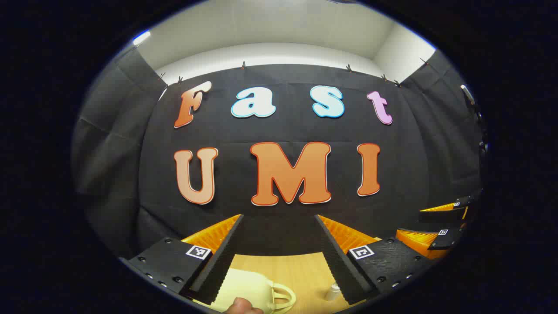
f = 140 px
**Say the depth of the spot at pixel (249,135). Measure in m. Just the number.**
0.716

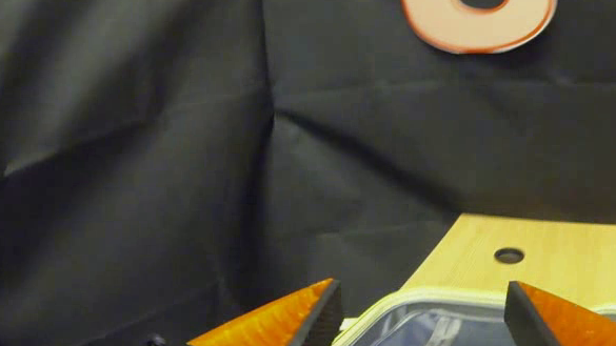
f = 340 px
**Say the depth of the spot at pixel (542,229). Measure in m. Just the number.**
0.535

